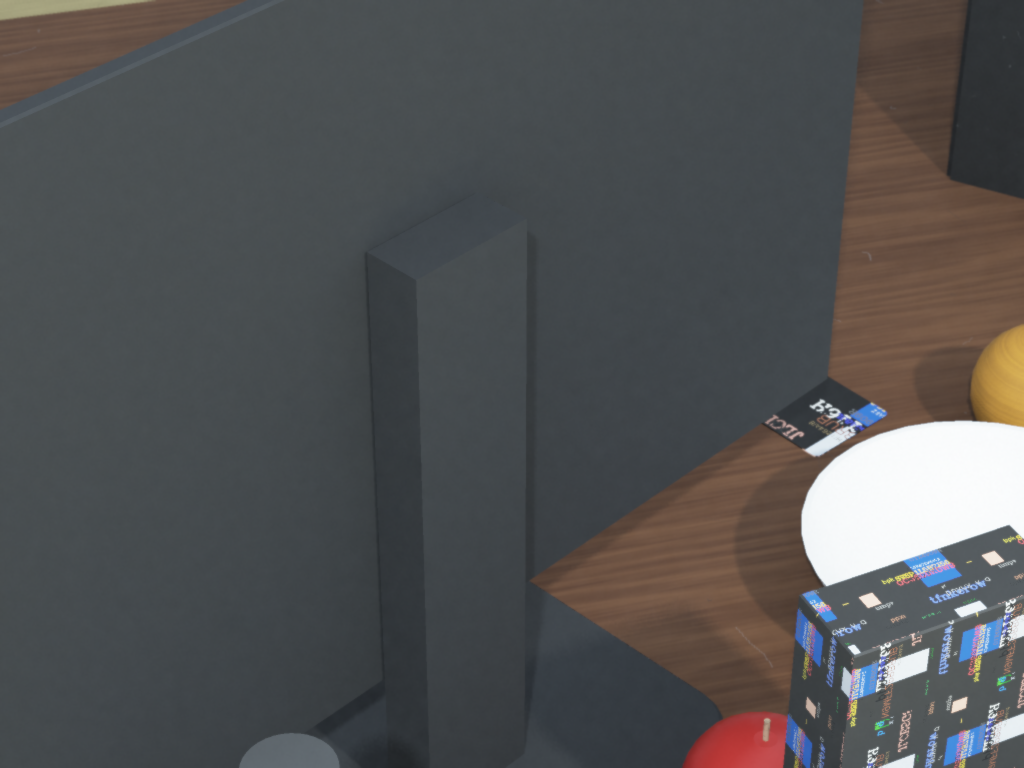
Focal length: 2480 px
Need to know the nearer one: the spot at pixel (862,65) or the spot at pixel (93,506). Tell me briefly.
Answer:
It looks like the spot at pixel (93,506) is nearer.
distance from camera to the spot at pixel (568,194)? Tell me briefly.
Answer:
0.948 meters, roughly.
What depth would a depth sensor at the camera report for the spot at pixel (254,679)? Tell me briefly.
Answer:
0.935 meters or so.
